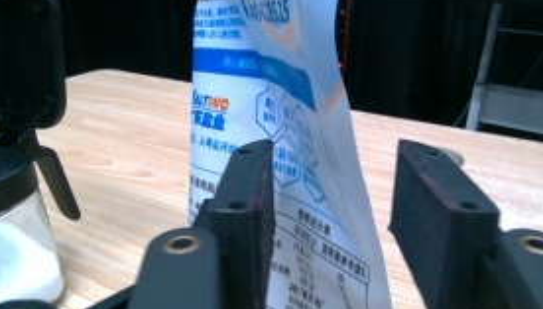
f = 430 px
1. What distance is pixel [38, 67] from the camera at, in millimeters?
Depth: 218 millimeters.
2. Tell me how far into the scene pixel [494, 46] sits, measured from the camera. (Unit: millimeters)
It's roughly 1429 millimeters from the lens.
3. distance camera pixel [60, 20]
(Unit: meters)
The depth is 0.209 meters.
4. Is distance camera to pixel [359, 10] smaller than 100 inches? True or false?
true
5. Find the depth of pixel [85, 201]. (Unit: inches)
About 13.1 inches.
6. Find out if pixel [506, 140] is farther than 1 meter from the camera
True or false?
false
